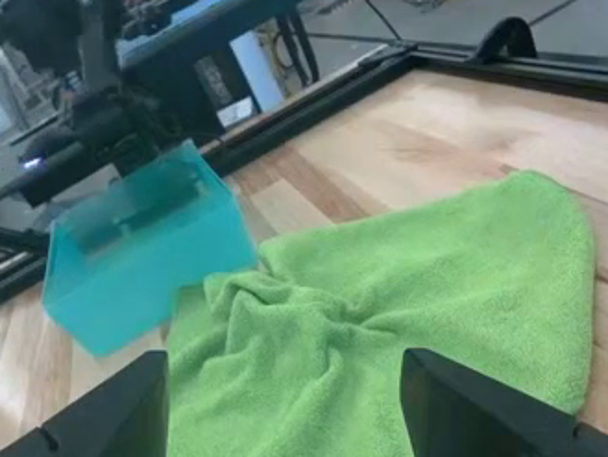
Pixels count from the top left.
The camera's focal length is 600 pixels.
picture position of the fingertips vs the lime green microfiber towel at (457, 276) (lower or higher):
lower
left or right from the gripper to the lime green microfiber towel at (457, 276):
right
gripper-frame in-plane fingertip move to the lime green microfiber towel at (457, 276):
right: 5 inches / down: 3 inches
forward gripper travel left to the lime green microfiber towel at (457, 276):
10 inches
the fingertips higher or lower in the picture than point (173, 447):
higher
